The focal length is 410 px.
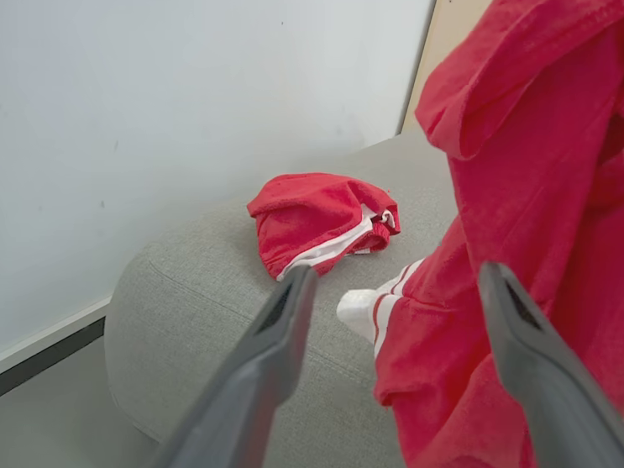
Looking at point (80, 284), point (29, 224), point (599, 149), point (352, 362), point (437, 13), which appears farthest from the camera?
point (437, 13)

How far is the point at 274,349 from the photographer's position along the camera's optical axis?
84 mm

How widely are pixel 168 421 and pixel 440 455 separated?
427mm

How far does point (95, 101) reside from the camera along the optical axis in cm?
63.0

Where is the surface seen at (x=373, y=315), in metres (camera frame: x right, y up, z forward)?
(0.031, -0.042, 0.205)

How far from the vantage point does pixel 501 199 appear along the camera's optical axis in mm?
128

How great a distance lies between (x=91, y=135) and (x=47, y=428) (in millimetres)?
429

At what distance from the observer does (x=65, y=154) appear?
62.5 centimetres

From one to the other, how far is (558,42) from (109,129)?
67.7cm

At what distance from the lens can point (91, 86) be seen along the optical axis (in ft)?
2.020

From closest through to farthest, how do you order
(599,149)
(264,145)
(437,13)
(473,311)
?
(599,149) < (473,311) < (264,145) < (437,13)

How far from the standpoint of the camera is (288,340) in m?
0.087

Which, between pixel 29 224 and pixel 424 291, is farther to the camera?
pixel 29 224

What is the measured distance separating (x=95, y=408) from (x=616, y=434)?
766mm

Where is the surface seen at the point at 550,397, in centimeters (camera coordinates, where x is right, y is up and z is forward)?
(4.1, -2.9, 6.4)

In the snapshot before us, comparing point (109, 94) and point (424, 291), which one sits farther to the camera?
point (109, 94)

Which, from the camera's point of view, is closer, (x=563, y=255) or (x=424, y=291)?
(x=563, y=255)

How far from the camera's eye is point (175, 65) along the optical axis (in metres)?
0.710

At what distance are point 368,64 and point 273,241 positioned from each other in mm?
1002

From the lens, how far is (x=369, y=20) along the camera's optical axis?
1165mm

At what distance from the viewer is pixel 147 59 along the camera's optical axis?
2.186 feet

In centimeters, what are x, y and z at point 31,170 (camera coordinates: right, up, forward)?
(-36.2, 8.3, 59.5)

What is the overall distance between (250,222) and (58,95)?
11.91 inches
